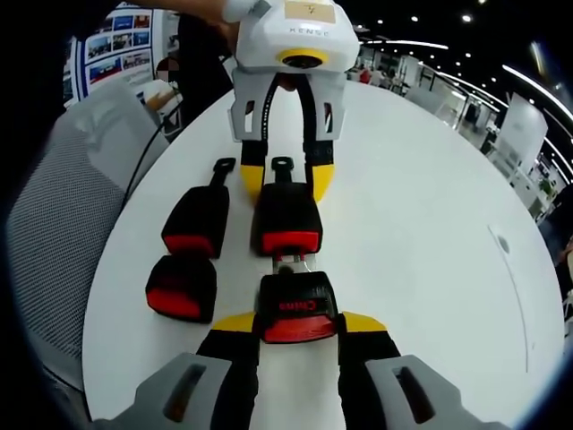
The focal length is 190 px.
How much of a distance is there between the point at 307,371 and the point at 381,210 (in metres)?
0.185

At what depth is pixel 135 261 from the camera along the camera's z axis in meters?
0.144

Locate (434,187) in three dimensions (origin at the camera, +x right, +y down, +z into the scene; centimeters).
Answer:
(24.1, -6.0, 25.4)

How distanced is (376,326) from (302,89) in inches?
7.02

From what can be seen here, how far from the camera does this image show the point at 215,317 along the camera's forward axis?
12.5 centimetres

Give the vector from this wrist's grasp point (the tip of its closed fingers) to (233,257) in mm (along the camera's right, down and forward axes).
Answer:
(-56, -31, 34)

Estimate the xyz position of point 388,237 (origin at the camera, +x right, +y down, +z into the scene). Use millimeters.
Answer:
(100, 16, 182)

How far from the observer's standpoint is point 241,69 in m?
0.103

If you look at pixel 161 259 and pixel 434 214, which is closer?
pixel 161 259

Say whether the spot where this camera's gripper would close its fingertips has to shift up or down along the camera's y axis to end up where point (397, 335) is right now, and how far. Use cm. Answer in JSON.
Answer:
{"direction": "down", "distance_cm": 3.1}

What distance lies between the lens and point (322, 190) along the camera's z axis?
18.6 cm

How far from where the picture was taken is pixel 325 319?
0.101 metres

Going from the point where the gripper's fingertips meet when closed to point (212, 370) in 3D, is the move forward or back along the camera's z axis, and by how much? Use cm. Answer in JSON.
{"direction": "back", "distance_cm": 7.8}

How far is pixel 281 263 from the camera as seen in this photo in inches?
5.80

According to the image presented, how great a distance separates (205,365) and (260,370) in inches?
2.93

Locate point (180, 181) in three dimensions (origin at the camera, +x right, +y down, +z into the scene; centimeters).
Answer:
(-15.4, -5.7, 22.4)

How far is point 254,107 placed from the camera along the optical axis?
0.129 m

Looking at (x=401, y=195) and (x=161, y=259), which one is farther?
(x=401, y=195)

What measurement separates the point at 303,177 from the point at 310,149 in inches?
2.84

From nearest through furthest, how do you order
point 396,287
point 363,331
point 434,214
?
point 363,331 < point 396,287 < point 434,214

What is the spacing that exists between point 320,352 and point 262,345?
42 mm

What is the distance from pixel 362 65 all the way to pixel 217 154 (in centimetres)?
583.0

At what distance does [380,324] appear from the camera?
0.268 ft

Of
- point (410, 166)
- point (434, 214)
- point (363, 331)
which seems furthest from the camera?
point (410, 166)

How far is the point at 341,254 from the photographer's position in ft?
0.551

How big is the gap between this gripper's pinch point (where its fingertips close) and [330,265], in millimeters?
52

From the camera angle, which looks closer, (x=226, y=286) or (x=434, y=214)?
(x=226, y=286)
